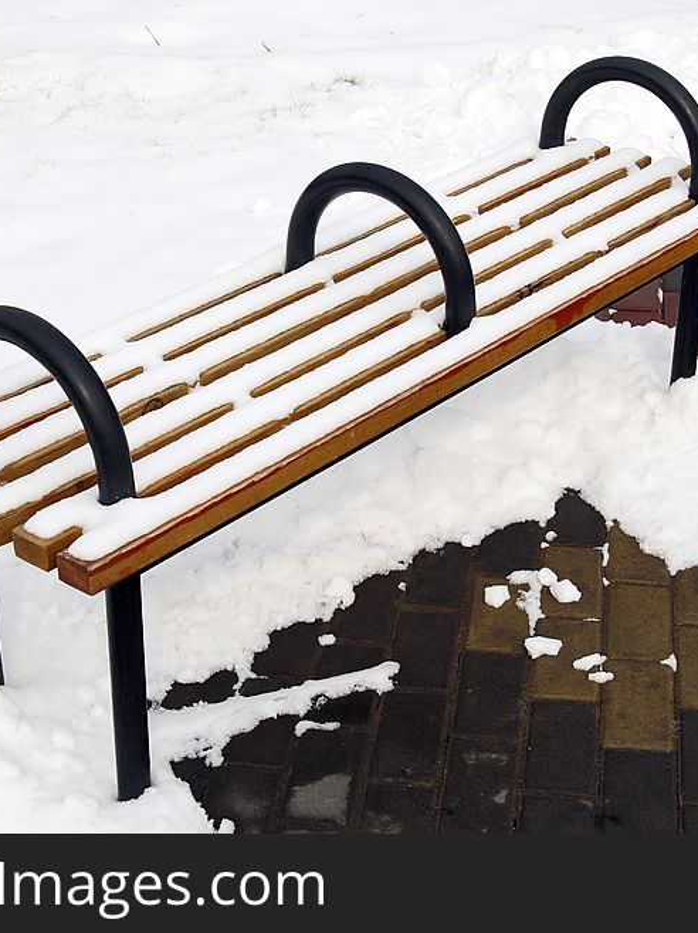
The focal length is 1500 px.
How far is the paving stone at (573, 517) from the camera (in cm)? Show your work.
Edge pixels: (547, 523), (606, 523)
Physical size: about 15.4 cm
Apparent size = 606 - 547 = 59 px
Distance from the camera = focal length * physical size / apparent size = 1500 * 15.4 / 59 = 391.5 cm
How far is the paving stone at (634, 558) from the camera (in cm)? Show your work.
Edge pixels: (607, 573), (670, 574)
Physical size: about 16.0 cm
Apparent size = sqrt((670 - 607)^2 + (574 - 573)^2) = 63 px
Distance from the camera = focal length * physical size / apparent size = 1500 * 16.0 / 63 = 381.0 cm
